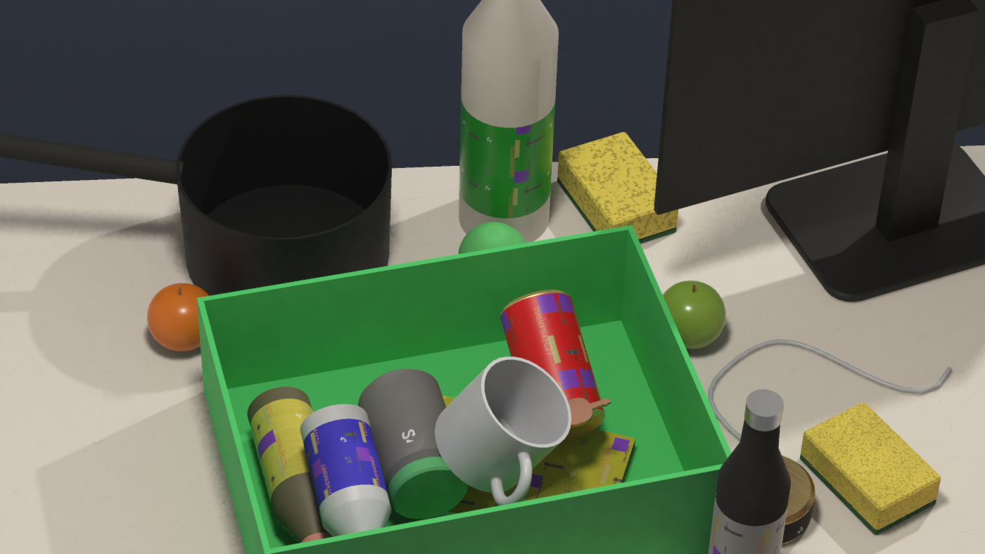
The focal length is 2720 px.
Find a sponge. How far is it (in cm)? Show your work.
Pixel: (869, 468)
Opposite edges: (824, 421), (915, 514)
Apparent size = √((915 − 824)² + (514 − 421)²) = 130 px
True size ≈ 11.4 cm
Distance from the camera = focal length × true size / apparent size = 2720 × 11.4 / 130 = 238.5 cm
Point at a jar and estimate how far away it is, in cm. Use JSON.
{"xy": [411, 443], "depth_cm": 231.6}
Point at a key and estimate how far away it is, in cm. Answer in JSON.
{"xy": [584, 410], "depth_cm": 235.4}
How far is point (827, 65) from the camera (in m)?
2.458
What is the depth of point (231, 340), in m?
2.432
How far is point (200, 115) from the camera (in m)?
2.984
